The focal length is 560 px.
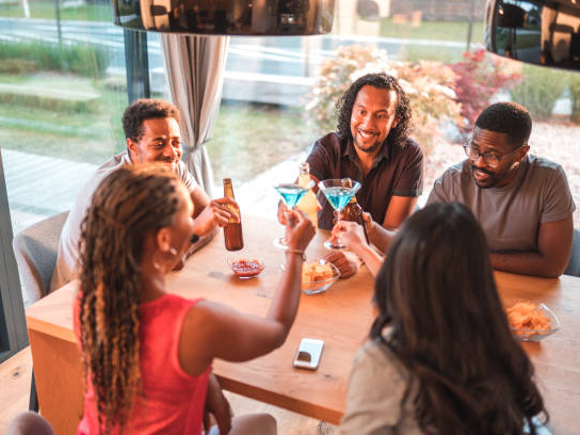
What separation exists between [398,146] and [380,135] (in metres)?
0.12

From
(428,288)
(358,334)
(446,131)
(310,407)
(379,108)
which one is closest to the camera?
(428,288)

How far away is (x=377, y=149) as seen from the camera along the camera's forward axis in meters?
2.40

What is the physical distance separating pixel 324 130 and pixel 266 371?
2.57 meters

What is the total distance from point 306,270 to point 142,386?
71 centimetres

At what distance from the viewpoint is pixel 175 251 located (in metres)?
1.16

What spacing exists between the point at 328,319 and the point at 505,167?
35.2 inches

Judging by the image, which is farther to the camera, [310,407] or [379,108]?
[379,108]

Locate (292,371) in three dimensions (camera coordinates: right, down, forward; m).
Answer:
(0.01, 0.37, 1.34)

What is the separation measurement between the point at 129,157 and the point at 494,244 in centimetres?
141

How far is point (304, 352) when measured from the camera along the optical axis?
1392mm

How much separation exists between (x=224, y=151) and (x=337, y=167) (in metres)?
1.90

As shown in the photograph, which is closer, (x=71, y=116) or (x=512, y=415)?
(x=512, y=415)

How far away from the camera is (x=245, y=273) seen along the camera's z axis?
1.77 metres

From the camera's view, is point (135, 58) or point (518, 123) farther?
point (135, 58)

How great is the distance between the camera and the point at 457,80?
3303 mm

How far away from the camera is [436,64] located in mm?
3258

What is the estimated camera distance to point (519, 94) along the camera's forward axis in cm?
313

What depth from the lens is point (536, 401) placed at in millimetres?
1063

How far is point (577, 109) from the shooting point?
9.92 feet

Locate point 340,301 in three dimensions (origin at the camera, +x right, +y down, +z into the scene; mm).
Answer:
(149, 247, 1656)

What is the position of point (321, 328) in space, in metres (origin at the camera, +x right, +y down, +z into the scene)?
(0.08, 0.30, 1.51)

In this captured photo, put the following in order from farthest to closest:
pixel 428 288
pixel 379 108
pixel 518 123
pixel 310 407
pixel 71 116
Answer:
pixel 71 116
pixel 379 108
pixel 518 123
pixel 310 407
pixel 428 288
